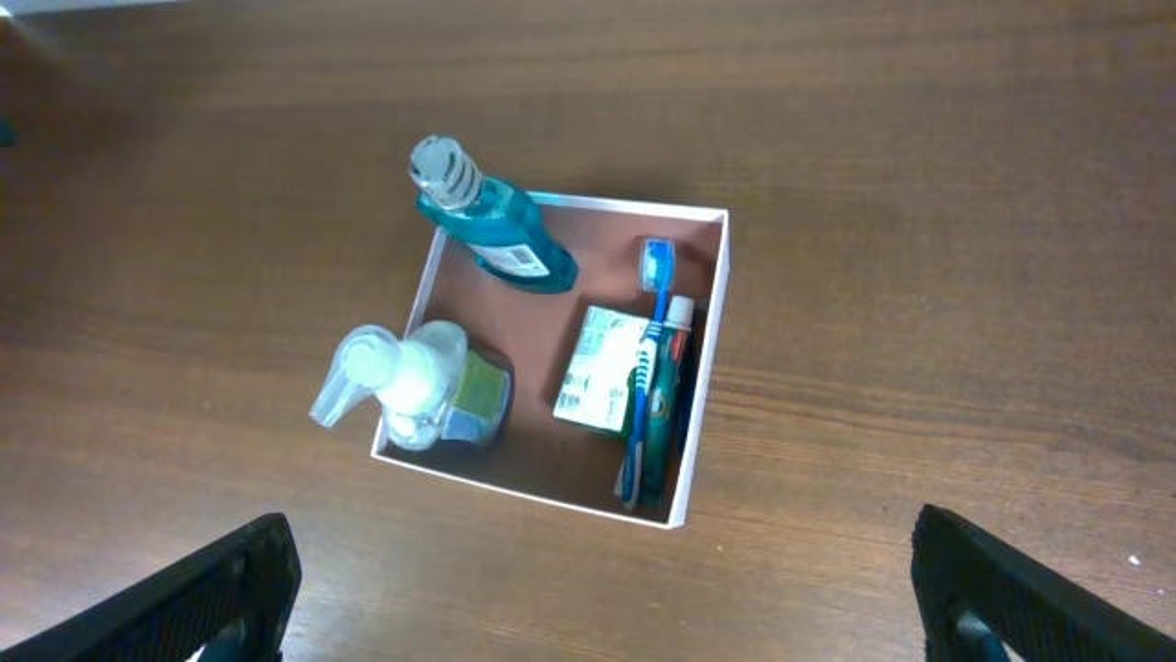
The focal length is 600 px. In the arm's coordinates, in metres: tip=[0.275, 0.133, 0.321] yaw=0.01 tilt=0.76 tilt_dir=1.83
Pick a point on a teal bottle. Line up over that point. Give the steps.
Teal bottle: at (484, 210)
Spot straight below the gripper: (695, 526)
Gap right in the image ≈ -0.107 m
Gap up in the image ≈ 0.178 m
Image right, in the arm's axes = (cos(yaw), sin(yaw)) = (cos(0.01), sin(0.01)) = (1.000, 0.010)
Image up, in the arm's axes = (-sin(yaw), cos(yaw)) = (-0.010, 1.000)
Move = gap right × image right + gap up × image up = -0.107 × (1.000, 0.010) + 0.178 × (-0.010, 1.000) = (-0.109, 0.177) m
Target = tip + move = (0.275, 0.133) + (-0.109, 0.177) = (0.166, 0.310) m
Length of the move = √((-0.109)² + 0.177²) = 0.208 m
Lined up already (within 0.02 m)? 0.208 ≥ 0.02, so no
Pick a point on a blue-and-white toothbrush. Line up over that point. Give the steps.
Blue-and-white toothbrush: at (658, 247)
Spot straight below the gripper: (695, 526)
Gap right in the image ≈ -0.013 m
Gap up in the image ≈ 0.184 m
Image right, in the arm's axes = (cos(yaw), sin(yaw)) = (cos(0.01), sin(0.01)) = (1.000, 0.010)
Image up, in the arm's axes = (-sin(yaw), cos(yaw)) = (-0.010, 1.000)
Move = gap right × image right + gap up × image up = -0.013 × (1.000, 0.010) + 0.184 × (-0.010, 1.000) = (-0.015, 0.184) m
Target = tip + move = (0.275, 0.133) + (-0.015, 0.184) = (0.260, 0.317) m
Length of the move = √((-0.015)² + 0.184²) = 0.185 m
Lined up already (within 0.02 m)? 0.185 ≥ 0.02, so no
